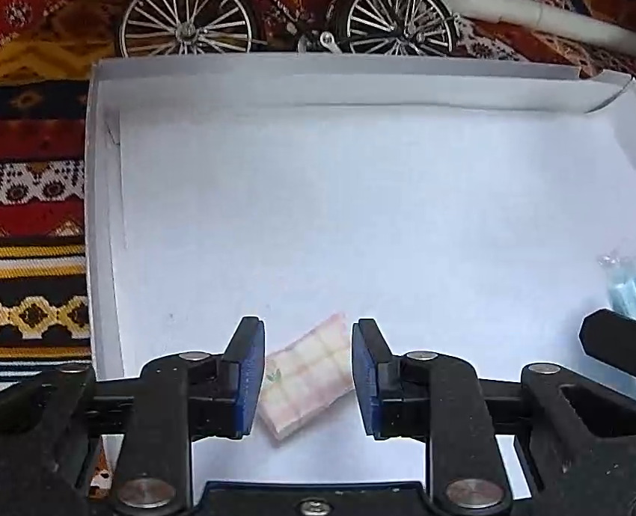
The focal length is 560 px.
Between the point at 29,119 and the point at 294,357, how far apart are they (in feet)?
0.49

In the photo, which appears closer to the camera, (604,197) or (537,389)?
(537,389)

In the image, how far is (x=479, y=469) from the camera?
68mm

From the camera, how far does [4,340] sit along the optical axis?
168 millimetres

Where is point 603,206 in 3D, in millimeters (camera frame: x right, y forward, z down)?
(152, 270, -24)

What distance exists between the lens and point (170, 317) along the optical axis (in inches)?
7.42

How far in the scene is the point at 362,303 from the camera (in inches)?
8.31

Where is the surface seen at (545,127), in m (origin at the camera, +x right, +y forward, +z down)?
(0.127, 0.285, -0.070)

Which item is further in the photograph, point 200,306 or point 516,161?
point 516,161

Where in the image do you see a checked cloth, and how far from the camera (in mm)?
(307, 387), 182 mm

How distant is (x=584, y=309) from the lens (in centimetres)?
23.4

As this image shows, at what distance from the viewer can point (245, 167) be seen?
22.3 centimetres

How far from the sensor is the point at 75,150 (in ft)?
0.69

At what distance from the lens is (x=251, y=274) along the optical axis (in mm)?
204

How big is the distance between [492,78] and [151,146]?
0.17 m

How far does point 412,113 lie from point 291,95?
63 millimetres

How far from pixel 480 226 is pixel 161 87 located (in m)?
0.15

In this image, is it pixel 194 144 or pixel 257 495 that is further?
pixel 194 144

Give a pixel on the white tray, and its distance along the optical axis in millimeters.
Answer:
(468, 189), 249 millimeters
